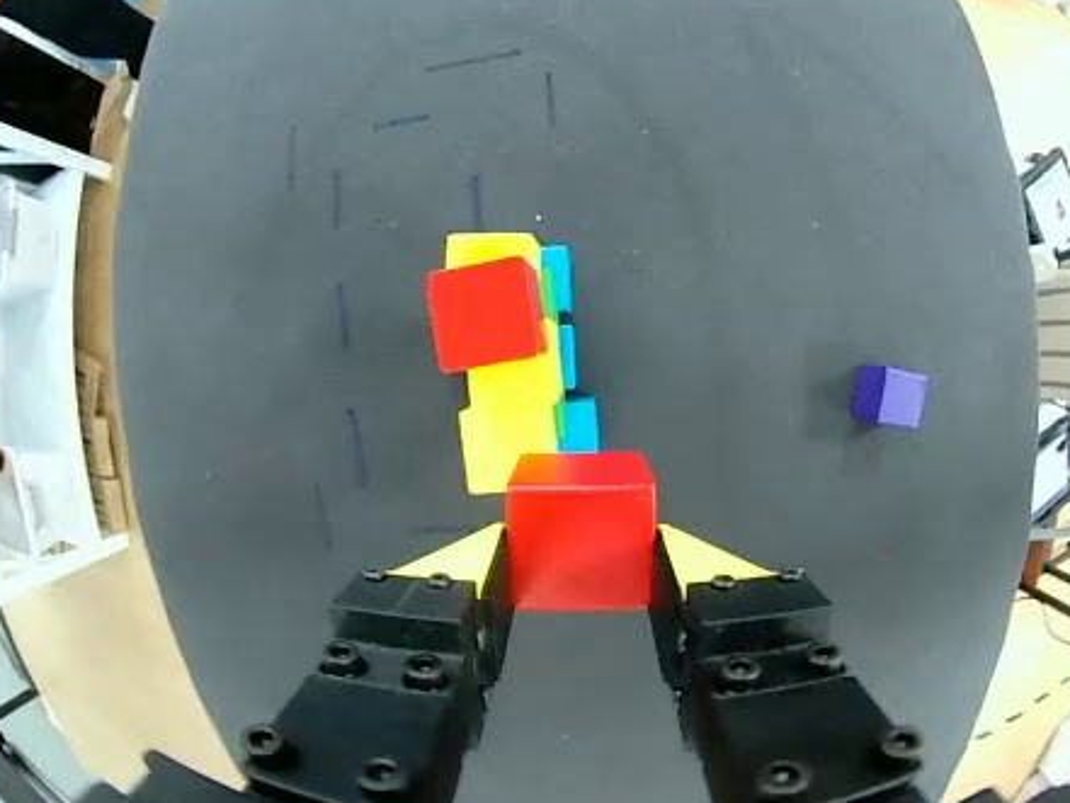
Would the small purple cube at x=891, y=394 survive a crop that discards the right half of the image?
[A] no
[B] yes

[A]

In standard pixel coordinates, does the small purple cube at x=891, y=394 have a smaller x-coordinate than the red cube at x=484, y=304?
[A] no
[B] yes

[A]

